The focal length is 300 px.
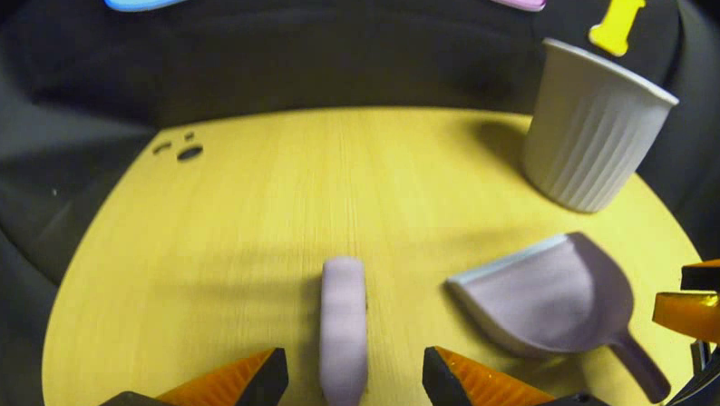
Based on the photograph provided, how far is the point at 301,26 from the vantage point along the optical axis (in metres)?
0.401

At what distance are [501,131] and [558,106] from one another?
25.0 centimetres

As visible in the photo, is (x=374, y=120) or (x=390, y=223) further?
(x=374, y=120)

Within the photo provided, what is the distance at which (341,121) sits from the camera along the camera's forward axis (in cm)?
54.8

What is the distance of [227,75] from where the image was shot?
465mm

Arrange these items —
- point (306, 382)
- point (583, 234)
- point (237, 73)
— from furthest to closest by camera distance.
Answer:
point (237, 73), point (583, 234), point (306, 382)

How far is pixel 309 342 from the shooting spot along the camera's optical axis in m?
0.232

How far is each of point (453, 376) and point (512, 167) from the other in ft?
1.420

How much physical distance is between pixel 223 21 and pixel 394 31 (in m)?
0.294

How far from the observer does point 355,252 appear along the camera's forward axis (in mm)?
313

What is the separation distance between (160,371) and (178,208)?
26.2 cm

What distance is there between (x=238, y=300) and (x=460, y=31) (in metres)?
0.580

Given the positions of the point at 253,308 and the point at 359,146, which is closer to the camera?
the point at 253,308

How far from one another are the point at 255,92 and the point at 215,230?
1.119ft

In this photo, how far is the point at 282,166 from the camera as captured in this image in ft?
1.424

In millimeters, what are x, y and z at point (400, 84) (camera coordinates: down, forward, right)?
(-268, 528, 81)

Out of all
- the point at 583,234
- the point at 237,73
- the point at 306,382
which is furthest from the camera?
the point at 237,73

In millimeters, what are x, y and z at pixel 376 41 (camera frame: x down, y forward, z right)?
(-325, 440, 32)

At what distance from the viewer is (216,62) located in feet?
1.421

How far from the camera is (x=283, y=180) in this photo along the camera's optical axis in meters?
0.409

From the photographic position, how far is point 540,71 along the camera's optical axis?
47.9 cm

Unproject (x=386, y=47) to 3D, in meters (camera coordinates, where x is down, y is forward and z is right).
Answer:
(-0.318, 0.452, 0.050)
